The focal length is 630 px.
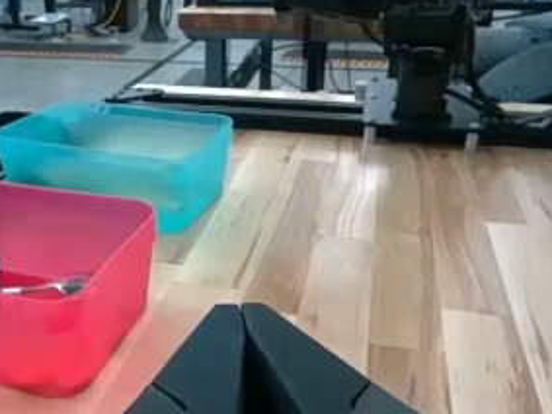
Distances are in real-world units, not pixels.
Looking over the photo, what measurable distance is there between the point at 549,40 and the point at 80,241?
1853 millimetres

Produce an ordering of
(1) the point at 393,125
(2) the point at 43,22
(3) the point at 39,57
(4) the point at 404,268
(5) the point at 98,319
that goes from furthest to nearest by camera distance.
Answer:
1. (2) the point at 43,22
2. (3) the point at 39,57
3. (1) the point at 393,125
4. (4) the point at 404,268
5. (5) the point at 98,319

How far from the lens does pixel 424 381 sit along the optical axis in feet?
1.172

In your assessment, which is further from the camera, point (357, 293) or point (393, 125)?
point (393, 125)

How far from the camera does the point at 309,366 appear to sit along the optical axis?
0.265ft

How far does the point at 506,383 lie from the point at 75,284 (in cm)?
26.2

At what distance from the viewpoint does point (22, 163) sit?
528mm

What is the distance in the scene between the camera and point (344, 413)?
68mm

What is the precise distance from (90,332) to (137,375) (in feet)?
0.136

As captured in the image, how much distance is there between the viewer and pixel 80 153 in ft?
1.683

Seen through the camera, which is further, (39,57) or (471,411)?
(39,57)

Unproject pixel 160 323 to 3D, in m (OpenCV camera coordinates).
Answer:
(-0.074, 0.074, 0.393)

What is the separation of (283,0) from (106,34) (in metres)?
5.375

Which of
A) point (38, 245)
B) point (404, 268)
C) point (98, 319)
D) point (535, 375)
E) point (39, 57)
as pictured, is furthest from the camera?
point (39, 57)

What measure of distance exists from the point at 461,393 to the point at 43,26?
18.971 feet

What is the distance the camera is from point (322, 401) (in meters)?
0.071

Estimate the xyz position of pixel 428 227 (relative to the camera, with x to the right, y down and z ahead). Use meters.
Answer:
(0.121, 0.017, 0.538)

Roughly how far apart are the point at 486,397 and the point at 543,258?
18.1 centimetres

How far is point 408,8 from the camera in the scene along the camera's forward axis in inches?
22.71

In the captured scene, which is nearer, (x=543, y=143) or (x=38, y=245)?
(x=38, y=245)

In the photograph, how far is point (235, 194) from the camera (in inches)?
22.98

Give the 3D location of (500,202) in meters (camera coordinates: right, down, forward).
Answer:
(0.194, -0.004, 0.590)

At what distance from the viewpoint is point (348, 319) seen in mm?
409
